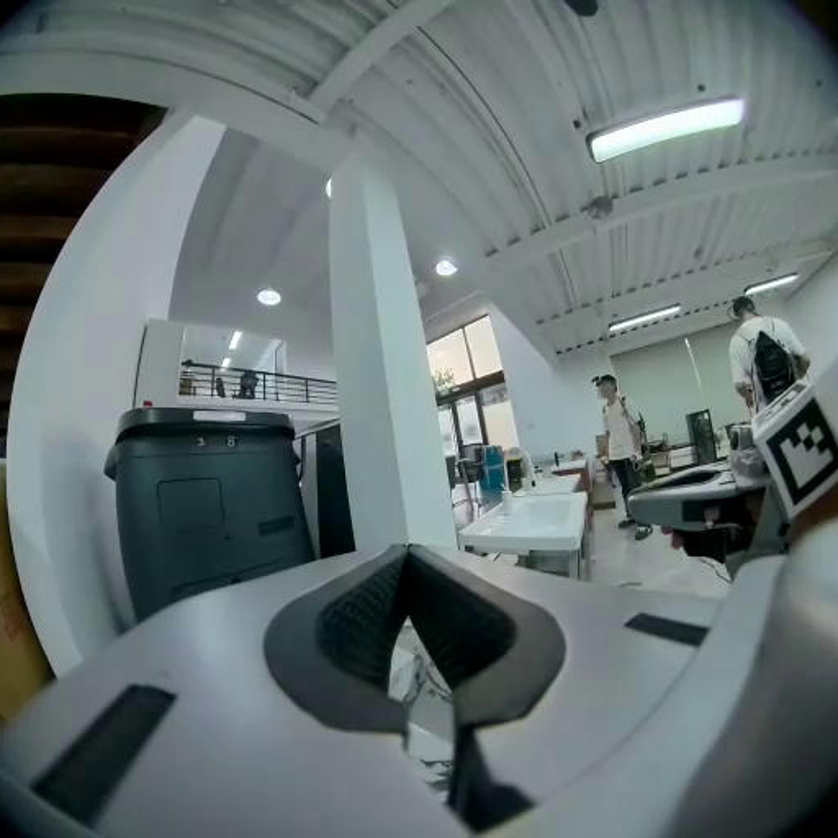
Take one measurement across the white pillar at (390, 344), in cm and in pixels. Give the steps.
Physical span ≈ 29.7 cm
Opposite edges: (335, 353), (424, 340)
Apparent span = sqrt((424 - 335)^2 + (353 - 340)^2) = 90 px
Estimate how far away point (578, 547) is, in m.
0.68
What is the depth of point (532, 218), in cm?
158.1
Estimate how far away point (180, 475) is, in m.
0.48
